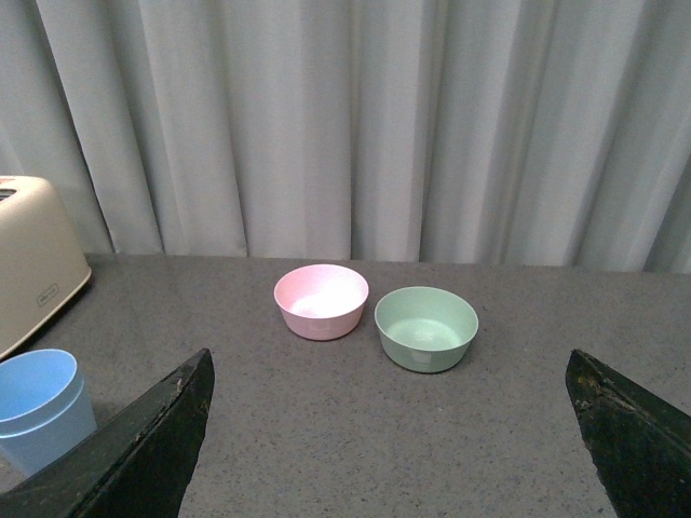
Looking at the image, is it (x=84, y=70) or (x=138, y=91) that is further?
(x=138, y=91)

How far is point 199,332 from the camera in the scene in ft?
1.785

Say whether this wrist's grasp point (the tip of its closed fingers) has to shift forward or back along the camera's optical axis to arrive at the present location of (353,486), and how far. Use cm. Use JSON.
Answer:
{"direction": "forward", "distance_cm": 26.6}

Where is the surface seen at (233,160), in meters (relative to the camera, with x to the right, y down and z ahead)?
(-0.170, -0.157, 0.649)

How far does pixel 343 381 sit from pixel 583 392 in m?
0.394

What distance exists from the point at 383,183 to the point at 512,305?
25.5 cm

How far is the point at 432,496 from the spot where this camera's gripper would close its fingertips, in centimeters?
31.7

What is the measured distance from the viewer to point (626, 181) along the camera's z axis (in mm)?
657

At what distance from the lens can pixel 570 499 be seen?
357 mm

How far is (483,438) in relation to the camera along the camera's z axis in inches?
16.02

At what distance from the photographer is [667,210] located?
0.670m

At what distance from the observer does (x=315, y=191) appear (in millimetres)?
645

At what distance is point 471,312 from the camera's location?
1.652 ft

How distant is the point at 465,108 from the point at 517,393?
39.1 centimetres

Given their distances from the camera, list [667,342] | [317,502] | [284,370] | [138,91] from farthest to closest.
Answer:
[138,91] > [667,342] > [284,370] > [317,502]

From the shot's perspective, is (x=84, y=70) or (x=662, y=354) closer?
(x=662, y=354)

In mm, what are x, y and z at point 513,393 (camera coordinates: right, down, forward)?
(178, 138, 456)

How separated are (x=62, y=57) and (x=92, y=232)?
273 mm

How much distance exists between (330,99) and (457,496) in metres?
0.487

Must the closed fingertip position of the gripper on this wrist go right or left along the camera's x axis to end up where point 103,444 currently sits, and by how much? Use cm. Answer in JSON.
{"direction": "left", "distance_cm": 4.7}

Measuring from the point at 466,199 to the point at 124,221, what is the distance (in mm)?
542

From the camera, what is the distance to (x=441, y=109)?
0.621 meters

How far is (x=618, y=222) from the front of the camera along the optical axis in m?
0.689

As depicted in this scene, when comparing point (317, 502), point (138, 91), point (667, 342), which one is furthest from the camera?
point (138, 91)

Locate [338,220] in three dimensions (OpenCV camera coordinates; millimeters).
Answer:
(-12, -69, 680)

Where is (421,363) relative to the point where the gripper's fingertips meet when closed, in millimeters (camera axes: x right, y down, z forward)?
(73, 84, 362)

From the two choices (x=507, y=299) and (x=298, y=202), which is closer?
(x=507, y=299)
